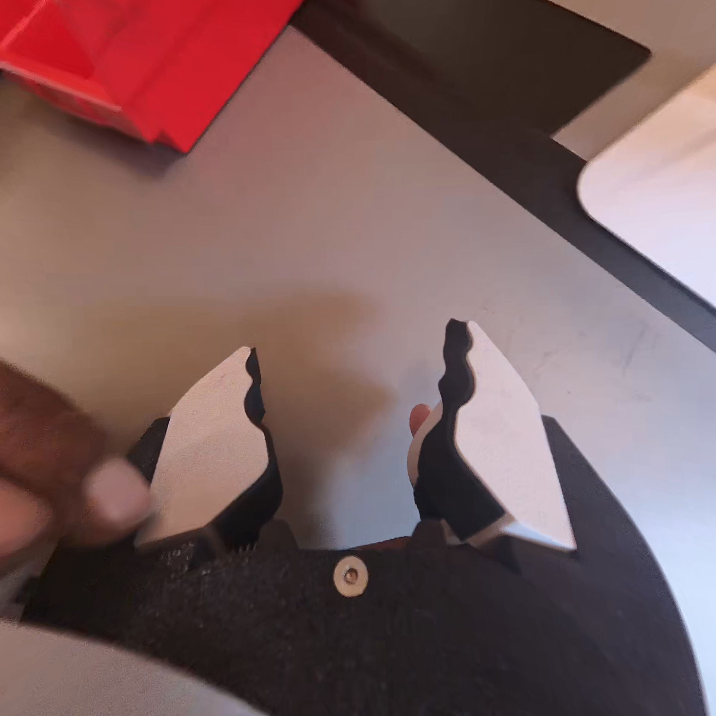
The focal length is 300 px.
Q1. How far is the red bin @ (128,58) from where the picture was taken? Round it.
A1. The camera is 19 cm from the red bin @ (128,58).

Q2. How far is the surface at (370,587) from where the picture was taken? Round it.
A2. The camera is 5 cm from the surface at (370,587).

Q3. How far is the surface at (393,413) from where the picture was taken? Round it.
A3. The camera is 17 cm from the surface at (393,413).

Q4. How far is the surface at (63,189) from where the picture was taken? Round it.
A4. The camera is 28 cm from the surface at (63,189).

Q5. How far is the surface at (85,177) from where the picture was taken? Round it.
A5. The camera is 28 cm from the surface at (85,177).

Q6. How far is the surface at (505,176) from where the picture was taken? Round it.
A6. The camera is 20 cm from the surface at (505,176).

